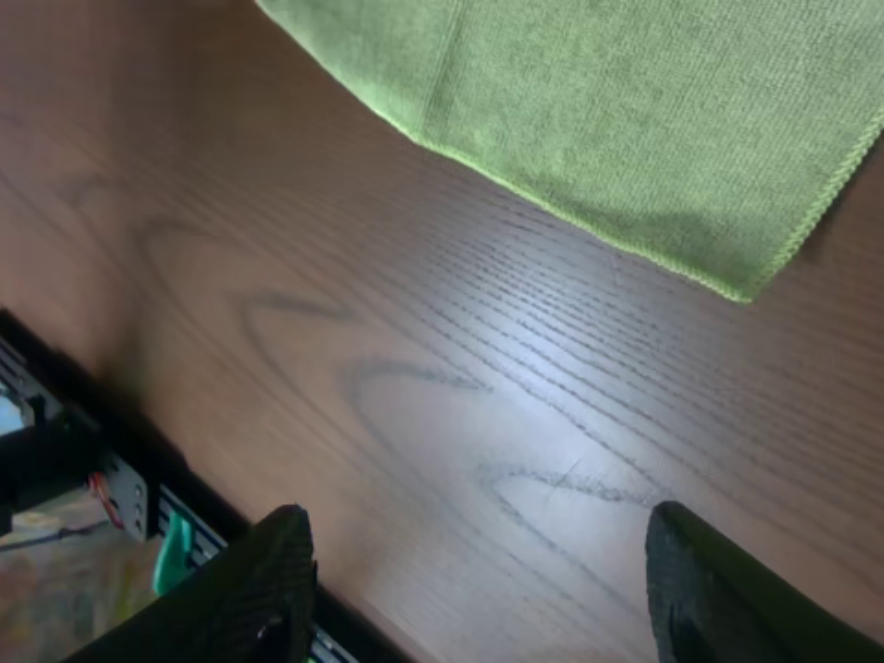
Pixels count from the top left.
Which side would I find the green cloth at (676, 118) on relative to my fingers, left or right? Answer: Right
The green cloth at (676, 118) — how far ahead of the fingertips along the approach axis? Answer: 0.158 metres
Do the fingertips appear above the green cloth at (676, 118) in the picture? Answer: No
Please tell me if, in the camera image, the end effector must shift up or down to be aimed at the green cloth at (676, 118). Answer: Up
